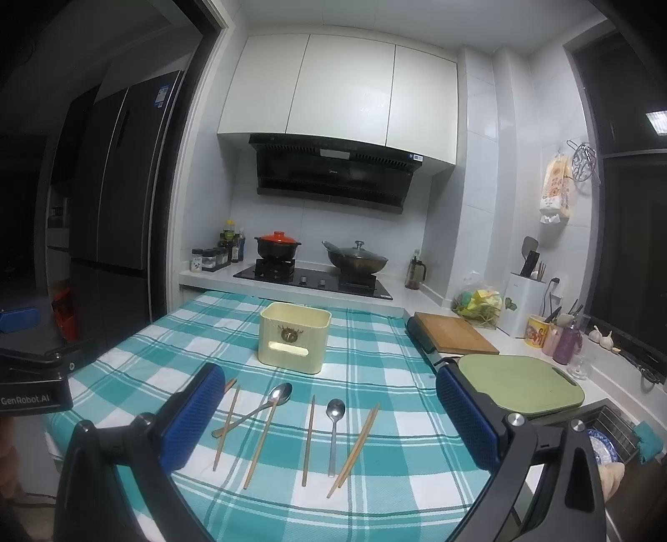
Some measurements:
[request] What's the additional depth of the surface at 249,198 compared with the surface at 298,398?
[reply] About 101.7 centimeters.
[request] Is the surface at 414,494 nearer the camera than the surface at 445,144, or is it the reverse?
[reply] The surface at 414,494.
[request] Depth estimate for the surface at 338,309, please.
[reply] About 104.9 centimeters.
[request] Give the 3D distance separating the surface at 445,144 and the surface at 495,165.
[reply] About 27.5 centimeters.
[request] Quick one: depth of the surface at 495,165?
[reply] About 95.4 centimeters.
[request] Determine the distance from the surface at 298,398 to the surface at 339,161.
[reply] About 119.5 centimeters.
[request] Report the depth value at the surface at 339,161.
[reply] About 125.8 centimeters.
